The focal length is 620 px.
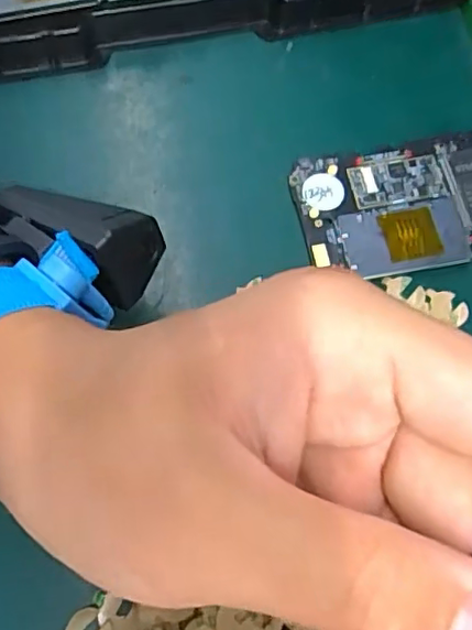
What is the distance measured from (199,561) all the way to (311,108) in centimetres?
25.6

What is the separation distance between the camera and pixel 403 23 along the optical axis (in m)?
0.336

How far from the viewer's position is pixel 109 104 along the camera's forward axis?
1.023ft

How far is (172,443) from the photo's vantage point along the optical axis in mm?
125

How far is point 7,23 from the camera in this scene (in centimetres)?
29.0

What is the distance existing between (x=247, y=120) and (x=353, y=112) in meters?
0.055

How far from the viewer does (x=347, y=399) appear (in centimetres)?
12.9

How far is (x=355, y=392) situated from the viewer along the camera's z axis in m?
0.128

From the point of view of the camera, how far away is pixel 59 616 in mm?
240

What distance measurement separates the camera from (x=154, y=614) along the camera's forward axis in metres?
0.239

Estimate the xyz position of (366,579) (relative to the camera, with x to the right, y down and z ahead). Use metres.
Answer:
(0.023, 0.046, 0.115)

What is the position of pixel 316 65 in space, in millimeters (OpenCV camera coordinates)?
(42, -133, 325)

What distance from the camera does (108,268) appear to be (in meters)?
0.214

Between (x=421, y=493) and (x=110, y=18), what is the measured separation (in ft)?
0.904

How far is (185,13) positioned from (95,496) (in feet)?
0.895

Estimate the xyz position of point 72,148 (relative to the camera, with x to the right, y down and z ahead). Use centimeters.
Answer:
(-8.4, -8.5, 30.6)
